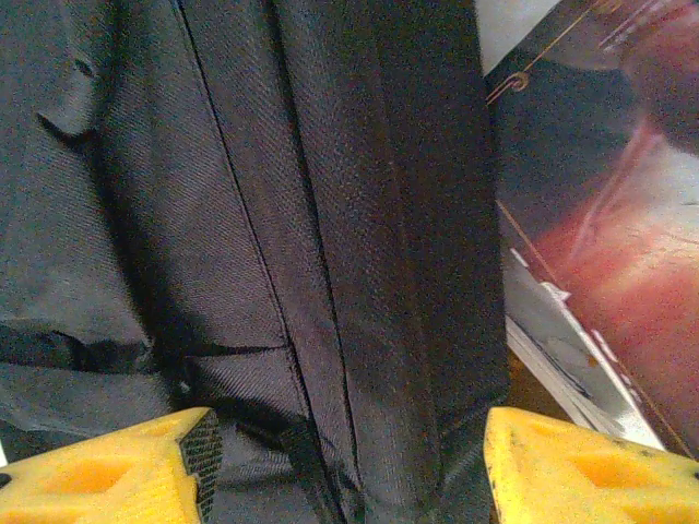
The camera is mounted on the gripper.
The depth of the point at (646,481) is 0.064 m.
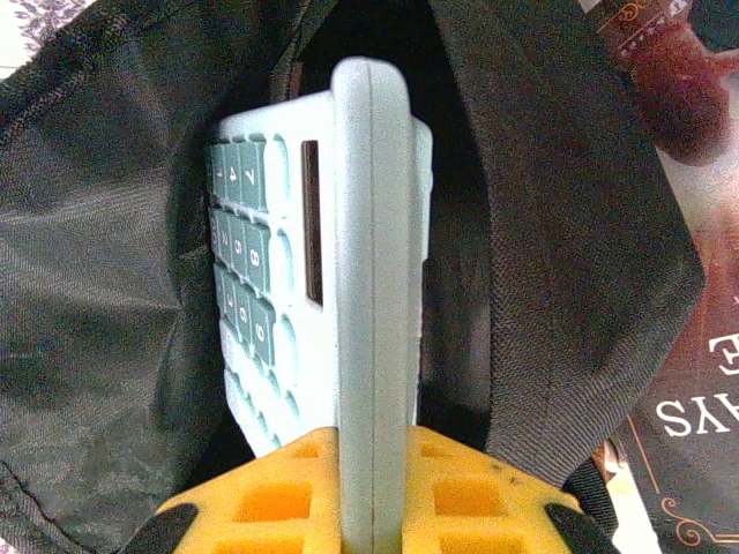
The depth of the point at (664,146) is 0.166 m.
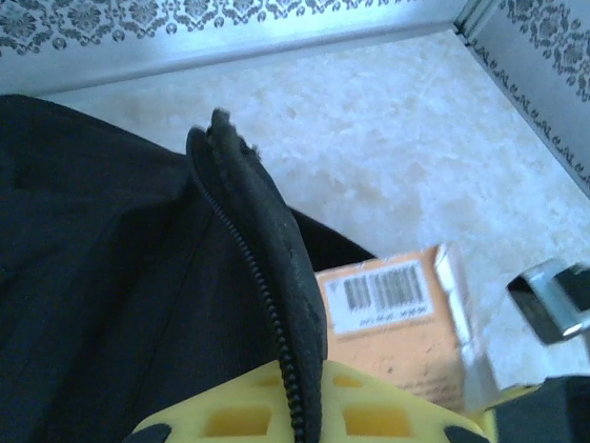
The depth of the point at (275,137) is 0.504 m.
